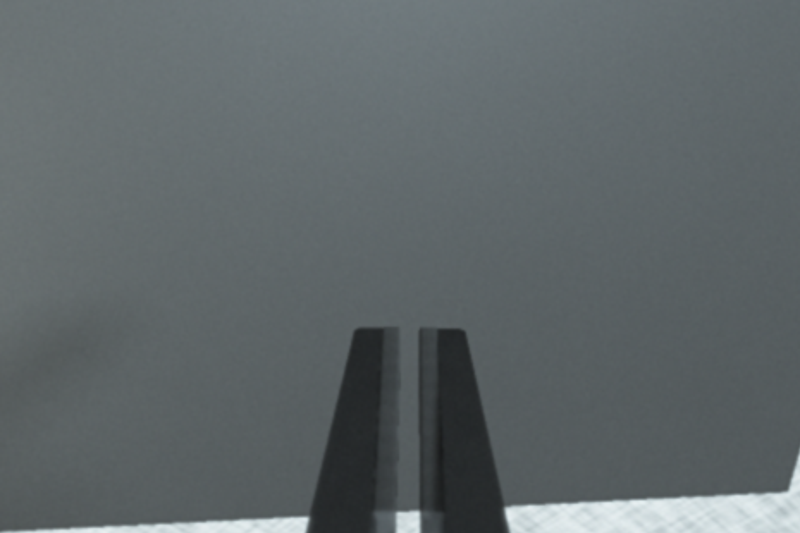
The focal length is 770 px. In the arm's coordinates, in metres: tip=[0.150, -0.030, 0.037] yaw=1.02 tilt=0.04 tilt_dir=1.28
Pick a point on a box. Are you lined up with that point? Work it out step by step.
Box: at (377, 105)
Going straight down, the gripper lands at: (399, 118)
Error right in the image ≈ -0.004 m
Error up in the image ≈ 0.003 m
Image right, in the arm's axes = (cos(yaw), sin(yaw)) = (cos(1.02), sin(1.02)) = (0.523, 0.852)
Image up, in the arm's axes = (-sin(yaw), cos(yaw)) = (-0.852, 0.523)
Move = error right × image right + error up × image up = -0.004 × (0.523, 0.852) + 0.003 × (-0.852, 0.523) = (-0.005, -0.002) m
New position = tip + move = (0.150, -0.030) + (-0.005, -0.002) = (0.145, -0.032) m
Distance to move = √((-0.005)² + (-0.002)²) = 0.005 m
Lined up (within 0.02 m)? 0.005 < 0.02, so yes
